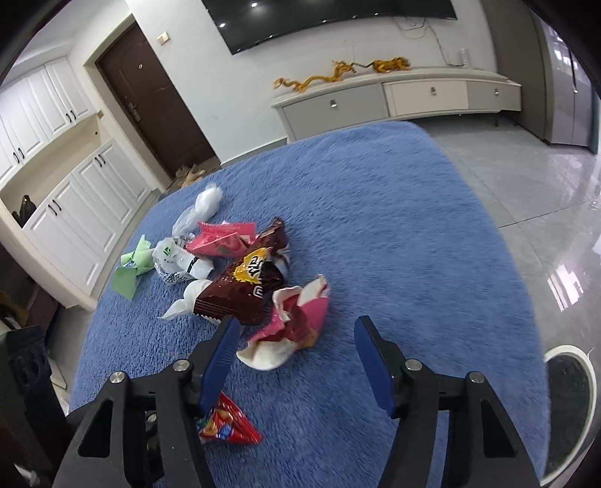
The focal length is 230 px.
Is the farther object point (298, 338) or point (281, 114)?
point (281, 114)

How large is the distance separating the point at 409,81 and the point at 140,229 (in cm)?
143.8

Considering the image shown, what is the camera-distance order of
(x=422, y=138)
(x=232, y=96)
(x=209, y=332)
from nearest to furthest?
(x=209, y=332) < (x=422, y=138) < (x=232, y=96)

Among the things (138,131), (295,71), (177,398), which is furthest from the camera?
(138,131)

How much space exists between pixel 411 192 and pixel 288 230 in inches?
4.94

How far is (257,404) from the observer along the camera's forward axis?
0.13 metres

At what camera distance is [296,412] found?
0.12m

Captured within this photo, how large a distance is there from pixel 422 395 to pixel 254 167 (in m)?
0.37

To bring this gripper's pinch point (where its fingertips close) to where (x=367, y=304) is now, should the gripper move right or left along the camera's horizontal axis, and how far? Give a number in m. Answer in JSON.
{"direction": "right", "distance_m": 0.046}

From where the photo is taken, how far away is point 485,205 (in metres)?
0.66

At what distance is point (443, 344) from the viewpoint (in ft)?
0.36

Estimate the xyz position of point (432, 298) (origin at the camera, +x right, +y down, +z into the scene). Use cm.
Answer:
(8.8, 2.4, 13.0)

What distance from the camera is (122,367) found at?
0.19m

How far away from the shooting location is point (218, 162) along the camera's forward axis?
74.59 inches

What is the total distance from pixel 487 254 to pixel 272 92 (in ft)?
5.10

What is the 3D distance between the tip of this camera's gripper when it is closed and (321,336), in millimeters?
25

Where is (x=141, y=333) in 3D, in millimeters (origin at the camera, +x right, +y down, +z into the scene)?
(-181, 85, 216)

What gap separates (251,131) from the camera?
1.43m

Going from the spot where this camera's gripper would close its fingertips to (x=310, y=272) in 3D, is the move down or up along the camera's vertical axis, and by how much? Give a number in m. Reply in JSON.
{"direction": "up", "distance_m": 0.028}

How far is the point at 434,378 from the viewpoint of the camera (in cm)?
6.3

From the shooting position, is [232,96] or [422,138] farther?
[232,96]

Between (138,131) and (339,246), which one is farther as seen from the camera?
(138,131)

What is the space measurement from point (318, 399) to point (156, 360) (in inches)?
6.56

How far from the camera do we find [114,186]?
1639 mm

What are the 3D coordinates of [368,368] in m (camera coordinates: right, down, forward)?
(0.031, 0.046, 0.088)

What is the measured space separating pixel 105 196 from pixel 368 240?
2.35 meters

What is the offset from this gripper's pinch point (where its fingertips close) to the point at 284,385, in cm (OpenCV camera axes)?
(-0.9, 4.3, 0.3)
